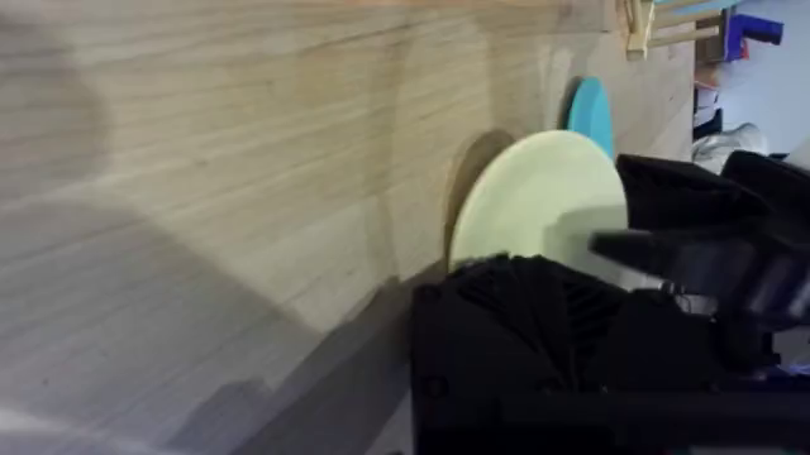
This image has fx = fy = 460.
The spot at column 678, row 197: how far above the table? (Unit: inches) 2.7 inches
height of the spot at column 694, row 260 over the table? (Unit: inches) 3.2 inches
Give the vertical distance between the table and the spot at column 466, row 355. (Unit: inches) 1.9 inches
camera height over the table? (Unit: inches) 3.9 inches
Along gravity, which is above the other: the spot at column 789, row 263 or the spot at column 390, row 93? The spot at column 789, row 263
